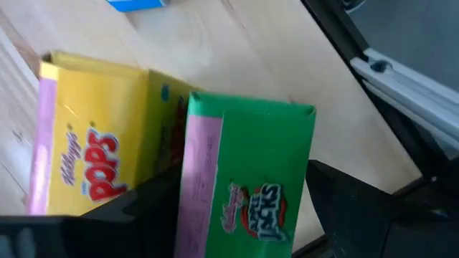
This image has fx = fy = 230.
Input: How far are the tips of the gripper jaws from the yellow box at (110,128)?
1: 1.1 inches 2: 2.5 inches
Output: 2: 2.5 inches
